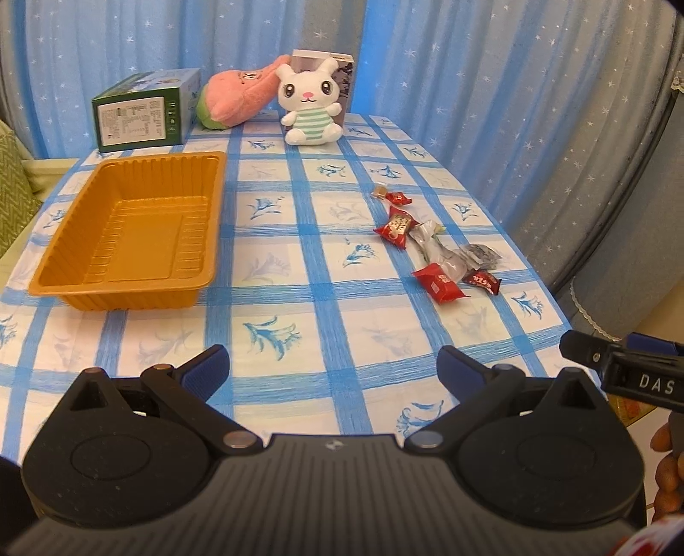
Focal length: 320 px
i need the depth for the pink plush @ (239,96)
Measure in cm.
Estimated at 58.6 centimetres.
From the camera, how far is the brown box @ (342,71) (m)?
Somewhere near 0.589 metres.
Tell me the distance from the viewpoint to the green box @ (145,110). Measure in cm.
Somewhere near 49.8 centimetres.
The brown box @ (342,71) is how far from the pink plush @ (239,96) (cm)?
Estimated: 22.7 centimetres.
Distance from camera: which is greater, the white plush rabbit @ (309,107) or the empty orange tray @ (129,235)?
The more distant is the white plush rabbit.
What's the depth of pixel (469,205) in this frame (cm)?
Close to 56.7 centimetres.
